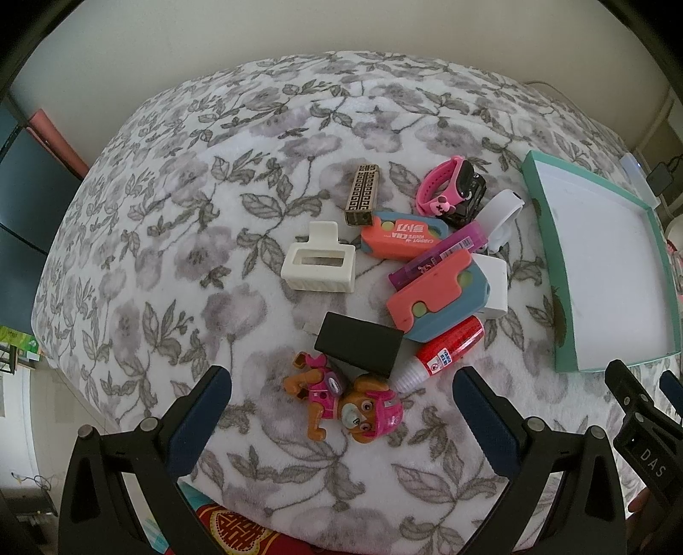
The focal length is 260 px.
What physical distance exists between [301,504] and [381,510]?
0.062m

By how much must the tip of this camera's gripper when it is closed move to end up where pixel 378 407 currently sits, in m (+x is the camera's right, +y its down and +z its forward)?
(0.023, 0.033, 0.015)

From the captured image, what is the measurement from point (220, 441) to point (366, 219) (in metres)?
0.217

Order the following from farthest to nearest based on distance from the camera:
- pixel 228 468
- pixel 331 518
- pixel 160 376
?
1. pixel 160 376
2. pixel 228 468
3. pixel 331 518

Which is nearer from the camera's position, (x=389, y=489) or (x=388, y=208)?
(x=389, y=489)

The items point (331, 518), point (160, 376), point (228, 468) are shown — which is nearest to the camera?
point (331, 518)

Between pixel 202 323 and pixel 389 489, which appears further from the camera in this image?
pixel 202 323

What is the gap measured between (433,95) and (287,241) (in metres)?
0.295

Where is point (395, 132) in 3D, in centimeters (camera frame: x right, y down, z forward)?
(6.3, -18.4, 25.7)

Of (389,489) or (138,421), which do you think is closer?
(389,489)

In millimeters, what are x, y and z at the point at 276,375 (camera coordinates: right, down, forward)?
(-49, 64, 193)

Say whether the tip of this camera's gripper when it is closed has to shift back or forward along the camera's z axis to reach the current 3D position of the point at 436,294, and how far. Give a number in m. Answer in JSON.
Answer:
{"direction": "forward", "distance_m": 0.035}

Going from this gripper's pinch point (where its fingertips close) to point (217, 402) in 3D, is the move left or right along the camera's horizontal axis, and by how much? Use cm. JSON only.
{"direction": "left", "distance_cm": 4.9}

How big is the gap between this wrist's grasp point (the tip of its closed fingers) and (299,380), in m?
0.053

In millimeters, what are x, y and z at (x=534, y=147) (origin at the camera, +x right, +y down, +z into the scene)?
(251, -189, 231)

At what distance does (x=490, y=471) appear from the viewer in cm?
14.8

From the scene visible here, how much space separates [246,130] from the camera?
26.6cm

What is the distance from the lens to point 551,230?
0.176 metres

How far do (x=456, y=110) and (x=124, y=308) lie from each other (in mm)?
489

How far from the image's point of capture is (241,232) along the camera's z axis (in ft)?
0.775

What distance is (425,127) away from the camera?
251 millimetres

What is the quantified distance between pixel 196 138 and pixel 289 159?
0.195 meters

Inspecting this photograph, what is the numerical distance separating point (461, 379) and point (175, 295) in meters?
0.252

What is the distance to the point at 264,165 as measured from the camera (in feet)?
0.859

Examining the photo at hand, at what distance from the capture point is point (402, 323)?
17.6 centimetres

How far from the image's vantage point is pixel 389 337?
156 millimetres

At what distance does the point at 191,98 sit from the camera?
1.213ft
